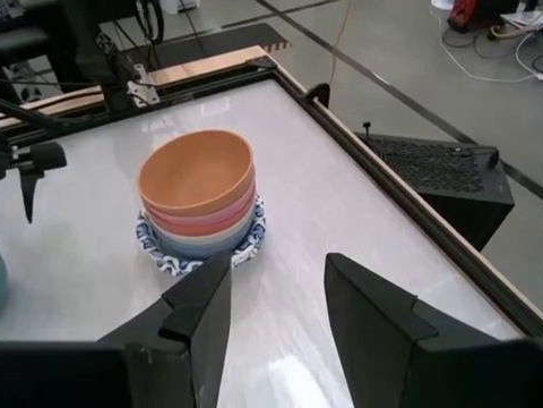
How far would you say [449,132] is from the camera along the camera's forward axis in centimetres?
216.8

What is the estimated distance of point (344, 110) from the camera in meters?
2.335

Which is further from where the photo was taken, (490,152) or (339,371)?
(490,152)

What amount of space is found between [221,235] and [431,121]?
2122mm

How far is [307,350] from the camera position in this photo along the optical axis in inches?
17.16

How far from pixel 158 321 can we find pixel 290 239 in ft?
1.628

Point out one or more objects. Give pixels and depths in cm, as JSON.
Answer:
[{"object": "blue-patterned bowl", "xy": [173, 260], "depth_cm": 46.1}, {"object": "orange bowl", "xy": [196, 170], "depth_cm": 49.9}]

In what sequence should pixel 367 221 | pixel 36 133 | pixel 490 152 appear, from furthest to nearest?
pixel 490 152 → pixel 36 133 → pixel 367 221

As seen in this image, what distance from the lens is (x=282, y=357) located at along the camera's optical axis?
42.9 cm

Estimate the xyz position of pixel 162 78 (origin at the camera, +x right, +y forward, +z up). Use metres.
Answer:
(-0.263, 0.859, 0.300)

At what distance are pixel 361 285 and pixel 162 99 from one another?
32.68 inches

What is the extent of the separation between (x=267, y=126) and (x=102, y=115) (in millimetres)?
365

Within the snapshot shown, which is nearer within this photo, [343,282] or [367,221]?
[343,282]

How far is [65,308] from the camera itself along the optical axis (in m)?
0.467

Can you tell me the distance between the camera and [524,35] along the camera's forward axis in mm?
2876

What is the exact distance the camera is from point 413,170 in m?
1.056

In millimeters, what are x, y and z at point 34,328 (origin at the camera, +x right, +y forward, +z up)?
(-309, 447, -161)

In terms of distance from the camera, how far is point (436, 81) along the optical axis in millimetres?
2581
